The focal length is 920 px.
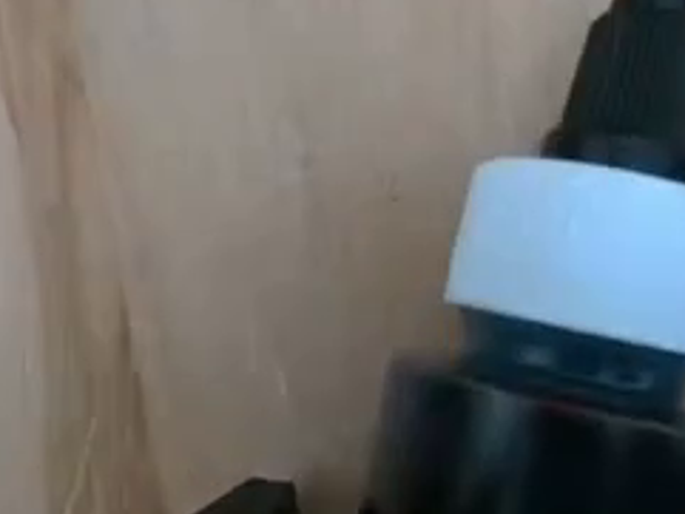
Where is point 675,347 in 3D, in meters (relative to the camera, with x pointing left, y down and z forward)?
(-0.028, 0.008, 0.076)

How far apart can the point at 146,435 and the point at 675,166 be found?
0.202ft

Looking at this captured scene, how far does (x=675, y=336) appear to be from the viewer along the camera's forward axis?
0.250 feet

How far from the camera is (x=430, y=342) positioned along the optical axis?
0.099 m

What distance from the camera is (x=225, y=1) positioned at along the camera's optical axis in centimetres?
10.1

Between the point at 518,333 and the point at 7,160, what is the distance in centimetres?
5.9

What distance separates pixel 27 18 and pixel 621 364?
7.1 cm

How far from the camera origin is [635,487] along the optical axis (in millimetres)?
73

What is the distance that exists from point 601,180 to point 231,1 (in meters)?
0.046

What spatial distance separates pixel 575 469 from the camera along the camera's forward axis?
0.073m

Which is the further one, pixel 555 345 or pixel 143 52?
pixel 143 52

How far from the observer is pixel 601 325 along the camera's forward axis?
0.249 feet

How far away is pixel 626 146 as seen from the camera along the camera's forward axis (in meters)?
0.080

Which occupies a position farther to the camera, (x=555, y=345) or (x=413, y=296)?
(x=413, y=296)

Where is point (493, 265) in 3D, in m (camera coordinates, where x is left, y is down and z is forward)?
(-0.013, 0.001, 0.081)

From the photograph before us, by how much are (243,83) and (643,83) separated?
4.2 cm

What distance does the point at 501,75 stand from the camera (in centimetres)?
9.9

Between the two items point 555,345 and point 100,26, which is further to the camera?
point 100,26

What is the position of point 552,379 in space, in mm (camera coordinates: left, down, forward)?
(-18, 11, 78)

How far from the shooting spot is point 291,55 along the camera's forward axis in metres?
0.100
